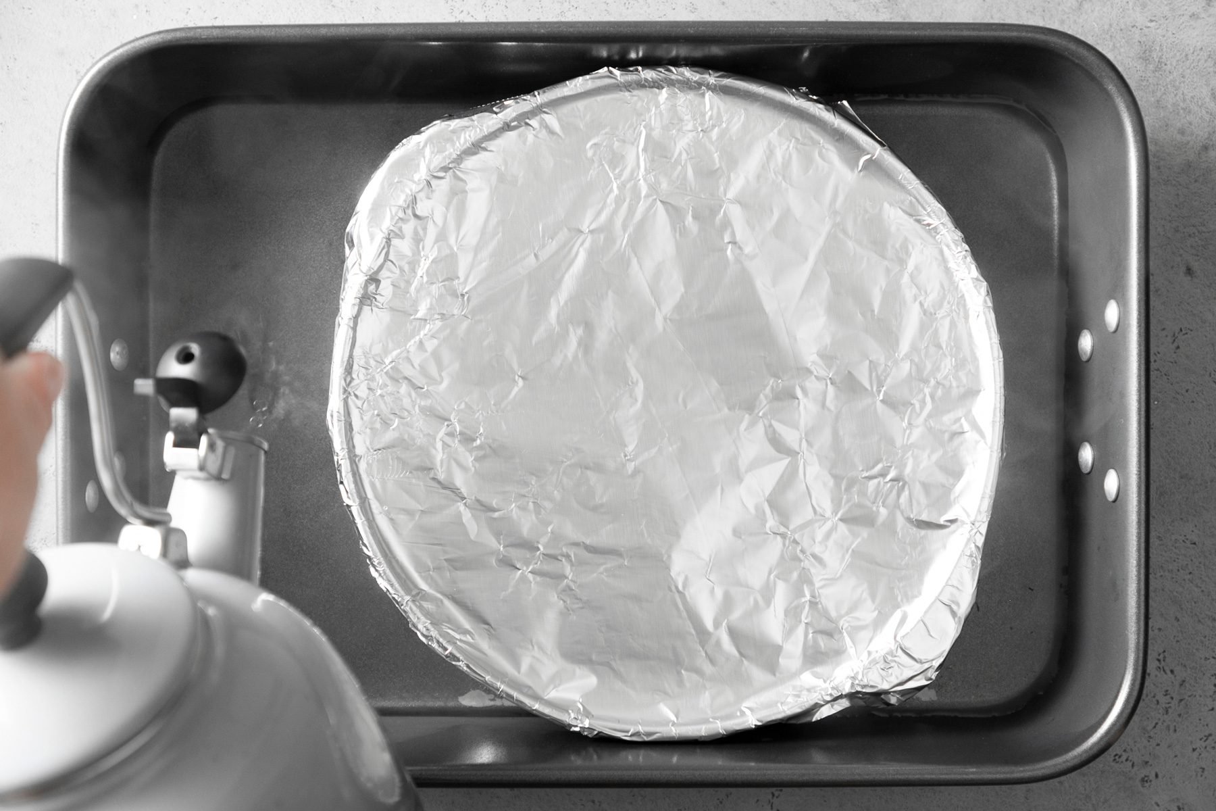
**Question:** what depth is the dark gray baking pan @ (263, 272) at
Give it in cm. Roughly is fine. Write numbers in words.
**Answer:** Forty-four centimetres.

**Question:** Is the aluminum foil cover @ (669, 404) more than 75 centimetres from where the picture was taken? Answer yes or no.
**Answer:** No.

**Question:** Distance of point (1001, 82) from the lens (cm)? Roughly is fine. Write numbers in words.
**Answer:** Forty-four centimetres.

**Question:** Is point (164, 682) more distant from the camera than 10 centimetres? Answer yes or no.
**Answer:** Yes.

**Question:** distance camera point (919, 604)
Give it in cm. Roughly is fine. Write numbers in words.
**Answer:** Forty-one centimetres.

**Question:** Check whether the distance from the camera to point (1119, 555) exceeds 20 centimetres. Answer yes or no.
**Answer:** Yes.

**Question:** Tell me the distance between the dark gray baking pan @ (263, 272) and the aluminum foil cover @ (669, 404). Give it in cm. Roughly is fine. Write numbers in words.
**Answer:** Sixteen centimetres.

**Question:** What is the distance between point (919, 604) and point (1001, 82), measured point to point (cm)? Roughly is fine. Write numbers in words.
**Answer:** Twenty centimetres.

